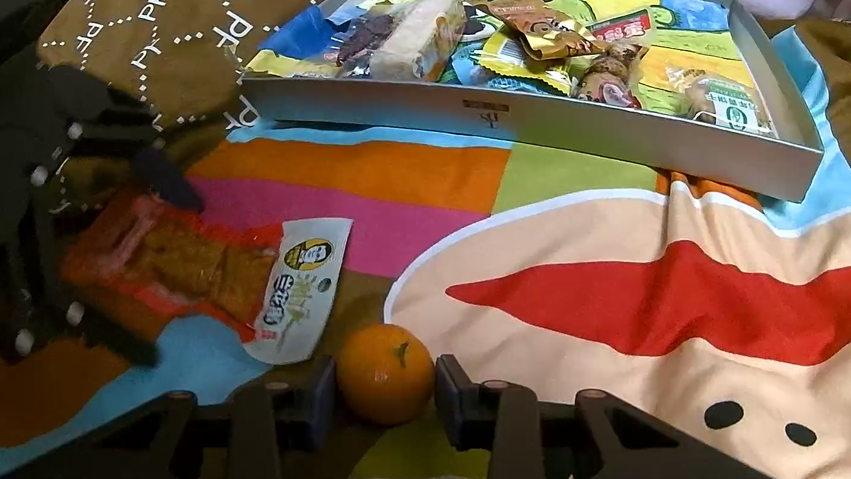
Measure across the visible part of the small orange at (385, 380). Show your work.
Actual span ≈ 3.3 cm
Opposite edges: (385, 324), (385, 425)
Span in the image = 425 − 324 = 101 px
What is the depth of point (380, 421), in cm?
13.7
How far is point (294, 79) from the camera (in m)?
0.24
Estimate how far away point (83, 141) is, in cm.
18.3
